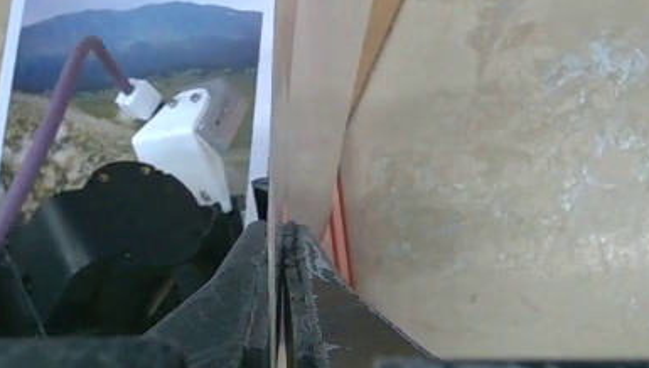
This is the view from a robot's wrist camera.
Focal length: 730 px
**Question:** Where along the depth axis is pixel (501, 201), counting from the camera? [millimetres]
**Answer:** 500 millimetres

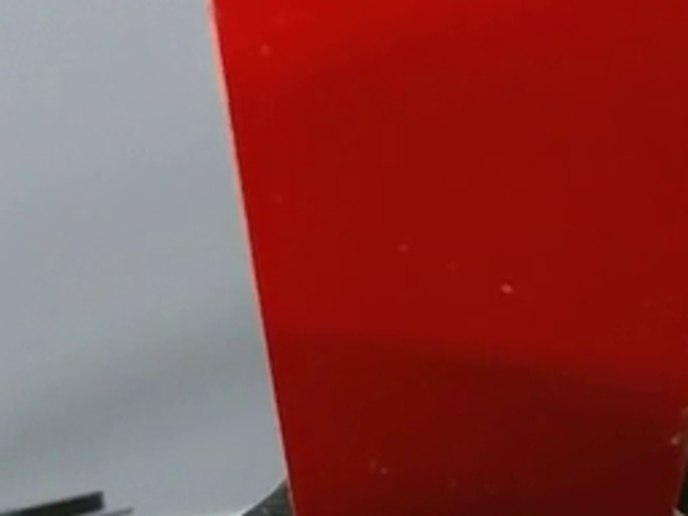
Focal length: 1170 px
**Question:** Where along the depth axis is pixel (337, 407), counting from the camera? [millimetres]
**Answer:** 72 millimetres

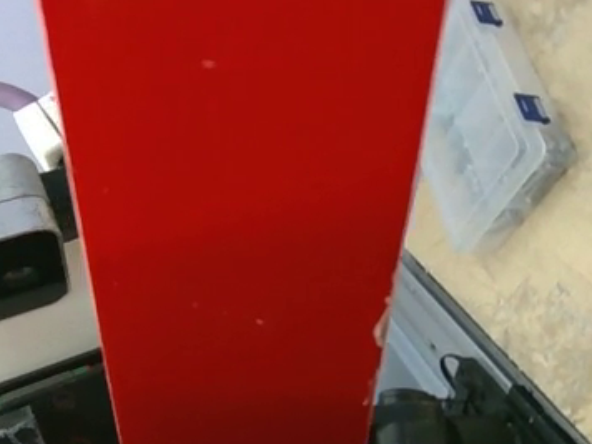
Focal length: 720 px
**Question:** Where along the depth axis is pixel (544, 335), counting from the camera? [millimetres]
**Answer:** 580 millimetres

